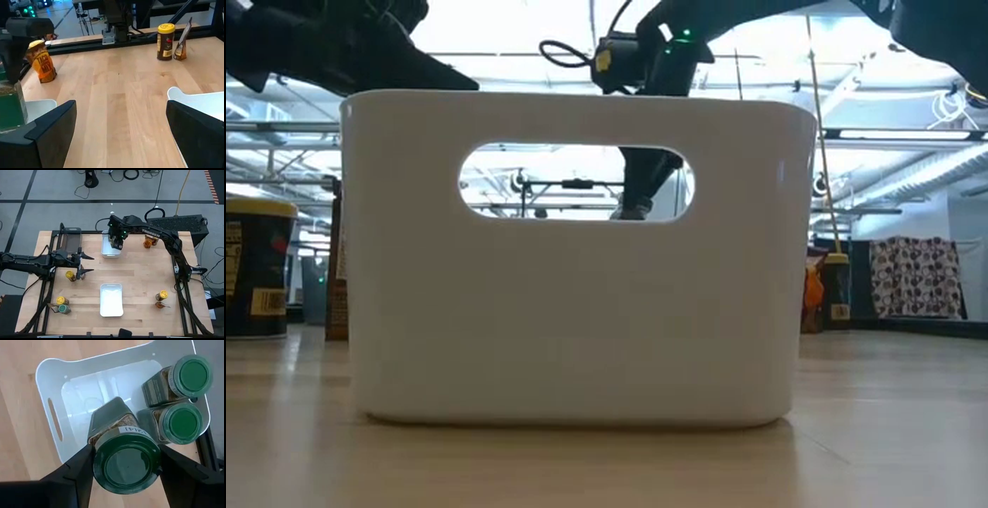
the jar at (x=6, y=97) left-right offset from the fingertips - left by 0.165 metres
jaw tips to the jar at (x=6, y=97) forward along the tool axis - 0.131 metres
